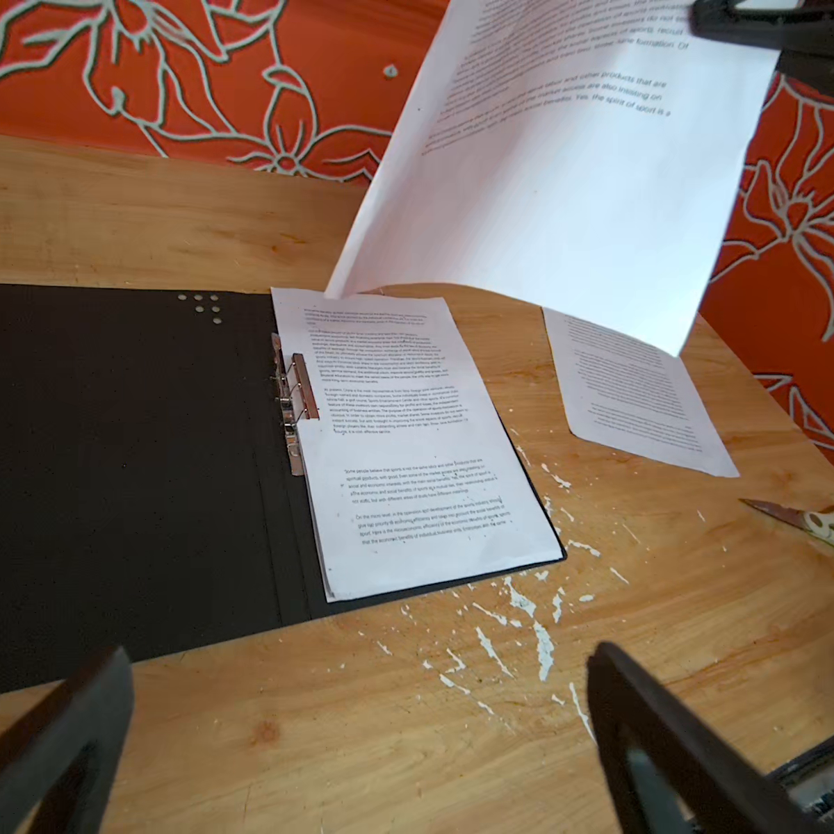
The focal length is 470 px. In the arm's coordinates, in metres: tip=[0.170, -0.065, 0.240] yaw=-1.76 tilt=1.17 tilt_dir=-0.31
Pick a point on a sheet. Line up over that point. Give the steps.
Sheet: at (426, 505)
Where the gripper would land: (240, 761)
Error right in the image: about 0.130 m
Error up in the image: about 0.165 m
Image right, in the arm's axes = (cos(yaw), sin(yaw)) = (cos(-1.76), sin(-1.76)) = (-0.188, -0.982)
Image up, in the arm's axes = (-sin(yaw), cos(yaw)) = (0.982, -0.188)
Move = error right * image right + error up * image up = 0.130 * (-0.188, -0.982) + 0.165 * (0.982, -0.188) = (0.138, -0.159) m
Target = tip + move = (0.170, -0.065) + (0.138, -0.159) = (0.308, -0.224) m
Distance to move = sqrt(0.138^2 + (-0.159)^2) = 0.211 m
Already lined up (within 0.02 m)? 0.211 >= 0.02, so no
